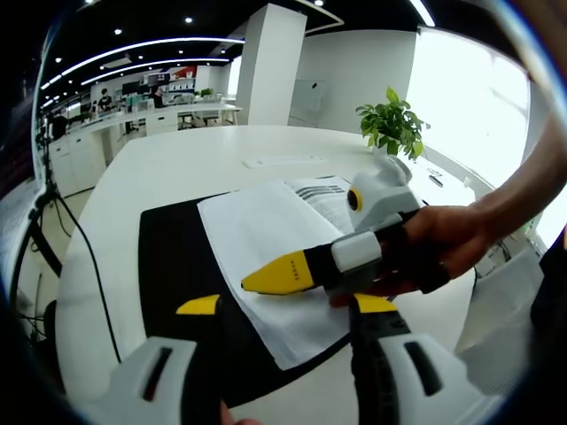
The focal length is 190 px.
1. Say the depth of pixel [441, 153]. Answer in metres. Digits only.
1.591
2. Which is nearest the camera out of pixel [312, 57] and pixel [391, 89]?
pixel [391, 89]
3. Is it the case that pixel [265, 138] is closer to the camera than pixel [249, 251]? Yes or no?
No
